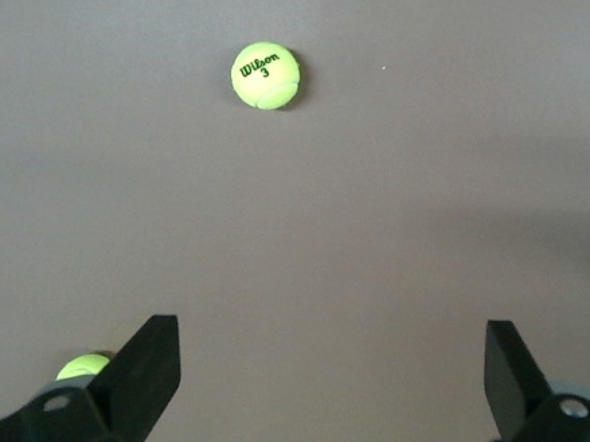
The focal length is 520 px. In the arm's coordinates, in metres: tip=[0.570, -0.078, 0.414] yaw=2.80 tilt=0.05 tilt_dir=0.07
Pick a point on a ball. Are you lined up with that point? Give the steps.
Ball: at (264, 75)
Going straight down, the gripper lands at: (374, 166)
Offset right in the picture ≈ -0.105 m
Offset up in the picture ≈ 0.101 m
Picture right, in the arm's axes = (cos(yaw), sin(yaw)) = (cos(2.80), sin(2.80)) = (-0.942, 0.335)
Picture up, in the arm's axes = (-sin(yaw), cos(yaw)) = (-0.335, -0.942)
Move = offset right × picture right + offset up × picture up = -0.105 × (-0.942, 0.335) + 0.101 × (-0.335, -0.942) = (0.065, -0.130) m
Goal = tip + move = (0.570, -0.078) + (0.065, -0.130) = (0.635, -0.208) m
Distance to move = √(0.065² + (-0.130)²) = 0.145 m
Lined up (within 0.02 m)? 0.145 ≥ 0.02, so no
